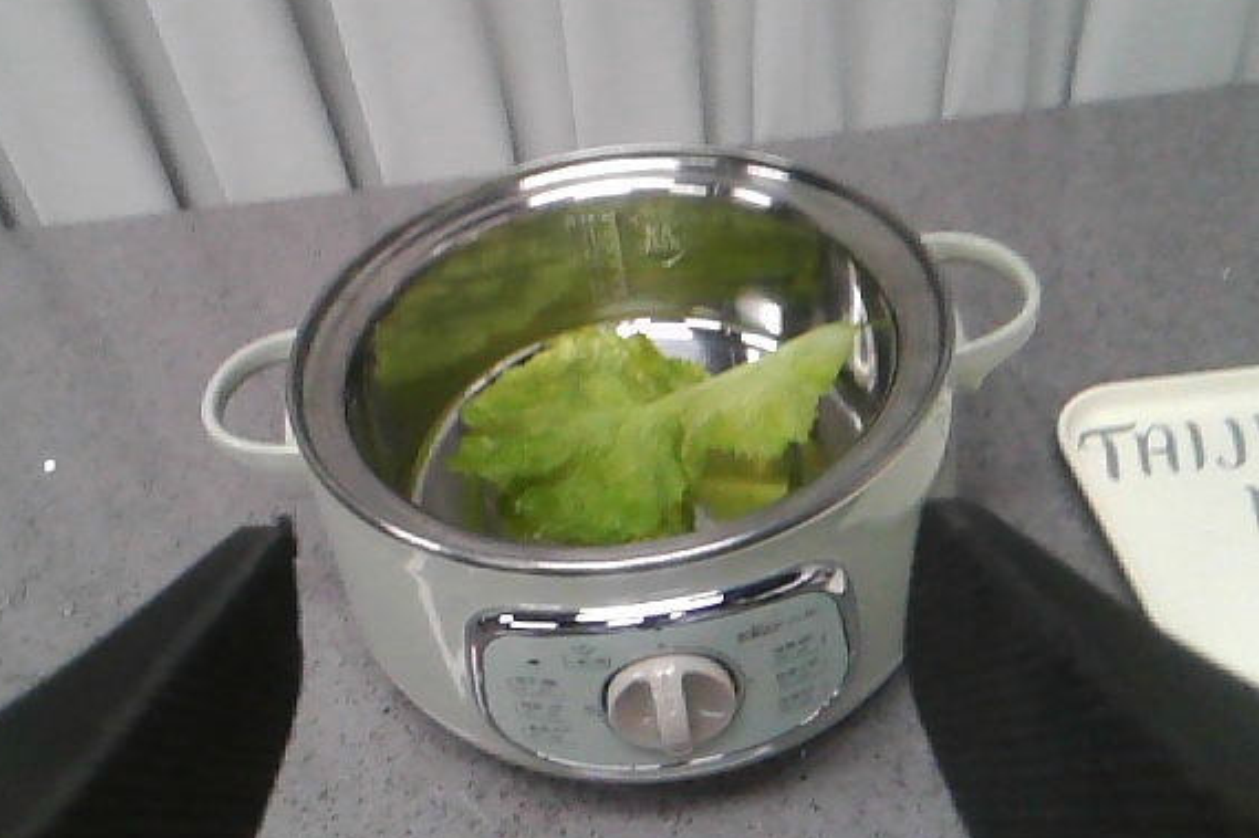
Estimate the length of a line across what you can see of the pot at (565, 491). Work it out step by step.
Actual size ≈ 25.5 cm
Endpoints: (467, 739), (702, 149)
Apparent size = √((702 − 467)² + (739 − 149)²) = 635 px
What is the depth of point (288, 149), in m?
0.752
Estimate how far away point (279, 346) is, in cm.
42.6
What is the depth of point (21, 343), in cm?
67.8
